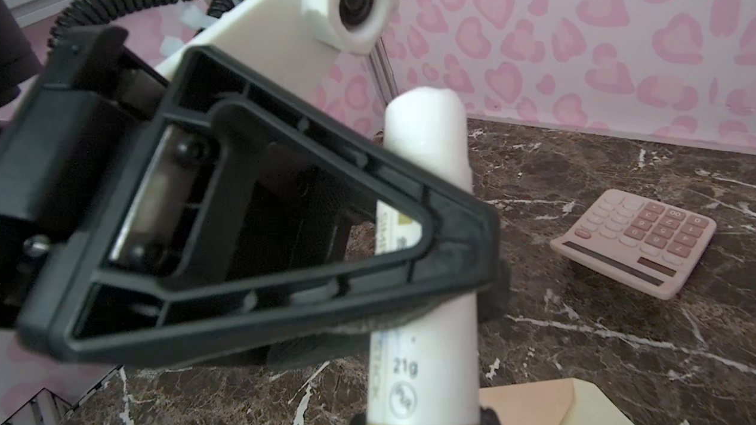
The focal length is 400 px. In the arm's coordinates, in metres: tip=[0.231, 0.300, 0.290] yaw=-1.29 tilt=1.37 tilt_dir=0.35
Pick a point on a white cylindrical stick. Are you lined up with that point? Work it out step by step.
White cylindrical stick: at (423, 418)
Where the gripper would land if lowered straight down: (413, 403)
Gap right in the image ≈ 0.007 m
Gap up in the image ≈ -0.009 m
Image right, in the arm's axes = (cos(yaw), sin(yaw)) = (cos(-1.29), sin(-1.29)) = (0.277, -0.961)
Image up, in the arm's axes = (-sin(yaw), cos(yaw)) = (0.961, 0.277)
Move = gap right · image right + gap up · image up = 0.007 · (0.277, -0.961) + (-0.009) · (0.961, 0.277) = (-0.007, -0.009) m
Goal = tip + move = (0.231, 0.300) + (-0.007, -0.009) = (0.224, 0.291) m
Length of the move = √((-0.007)² + (-0.009)²) = 0.011 m
Lined up (within 0.02 m)? 0.011 < 0.02, so yes
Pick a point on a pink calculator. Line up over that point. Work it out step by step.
Pink calculator: at (638, 239)
Where the gripper would land if lowered straight down: (413, 403)
Gap right in the image ≈ 0.162 m
Gap up in the image ≈ 0.248 m
Image right, in the arm's axes = (cos(yaw), sin(yaw)) = (cos(-1.29), sin(-1.29)) = (0.277, -0.961)
Image up, in the arm's axes = (-sin(yaw), cos(yaw)) = (0.961, 0.277)
Move = gap right · image right + gap up · image up = 0.162 · (0.277, -0.961) + 0.248 · (0.961, 0.277) = (0.283, -0.087) m
Goal = tip + move = (0.231, 0.300) + (0.283, -0.087) = (0.514, 0.213) m
Length of the move = √(0.283² + (-0.087)²) = 0.296 m
Lined up before the move (within 0.02 m)? 0.296 ≥ 0.02, so no
